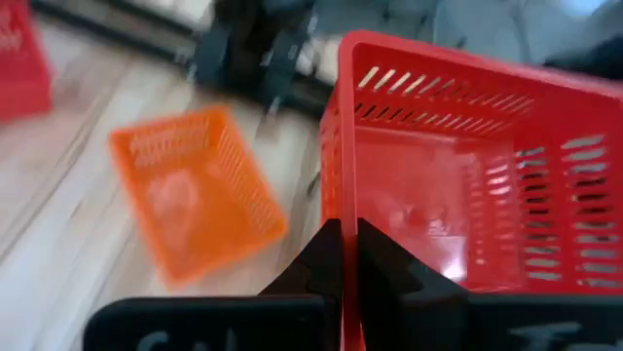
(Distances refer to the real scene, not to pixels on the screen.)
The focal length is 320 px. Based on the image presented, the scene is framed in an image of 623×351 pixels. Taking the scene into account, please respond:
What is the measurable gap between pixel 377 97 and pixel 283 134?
0.269 meters

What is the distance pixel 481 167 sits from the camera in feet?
0.653

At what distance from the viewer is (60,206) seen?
0.951 feet

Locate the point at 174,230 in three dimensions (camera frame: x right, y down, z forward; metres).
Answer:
(-0.139, 0.051, 0.312)

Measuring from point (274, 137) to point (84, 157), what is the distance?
20.6 centimetres

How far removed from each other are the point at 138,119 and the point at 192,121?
0.083m

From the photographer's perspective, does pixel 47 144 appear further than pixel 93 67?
No

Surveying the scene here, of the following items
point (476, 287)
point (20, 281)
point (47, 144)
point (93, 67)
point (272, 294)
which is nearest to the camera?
point (272, 294)

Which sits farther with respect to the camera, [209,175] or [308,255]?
[209,175]

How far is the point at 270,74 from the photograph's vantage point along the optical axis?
0.411 m

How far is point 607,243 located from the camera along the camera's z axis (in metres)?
0.169

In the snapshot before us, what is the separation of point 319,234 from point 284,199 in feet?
0.923

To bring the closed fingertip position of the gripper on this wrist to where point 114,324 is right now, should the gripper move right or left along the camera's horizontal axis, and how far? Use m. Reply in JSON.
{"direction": "left", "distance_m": 0.033}

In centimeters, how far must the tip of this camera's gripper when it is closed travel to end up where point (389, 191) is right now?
7.6

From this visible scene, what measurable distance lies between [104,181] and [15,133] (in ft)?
0.314

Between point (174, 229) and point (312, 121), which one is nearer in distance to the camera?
point (174, 229)

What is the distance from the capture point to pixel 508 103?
0.534ft

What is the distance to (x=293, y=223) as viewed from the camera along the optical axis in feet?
1.181

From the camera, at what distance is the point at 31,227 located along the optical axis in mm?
275

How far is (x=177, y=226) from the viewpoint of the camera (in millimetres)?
315

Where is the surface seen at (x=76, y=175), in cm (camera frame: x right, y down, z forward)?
(-23.4, -0.4, 30.6)

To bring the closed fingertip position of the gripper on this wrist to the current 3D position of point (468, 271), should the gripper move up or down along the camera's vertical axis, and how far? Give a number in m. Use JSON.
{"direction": "down", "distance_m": 0.035}

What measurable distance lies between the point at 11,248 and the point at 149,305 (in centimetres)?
33.3

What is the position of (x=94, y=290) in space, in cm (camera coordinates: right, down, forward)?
(-19.0, 9.6, 27.0)

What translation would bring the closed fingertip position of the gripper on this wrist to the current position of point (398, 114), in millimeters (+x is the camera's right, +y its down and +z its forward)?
(35, -54, 61)

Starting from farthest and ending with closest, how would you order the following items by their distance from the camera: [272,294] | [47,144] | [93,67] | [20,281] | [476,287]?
1. [93,67]
2. [47,144]
3. [20,281]
4. [476,287]
5. [272,294]

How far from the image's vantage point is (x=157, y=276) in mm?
291
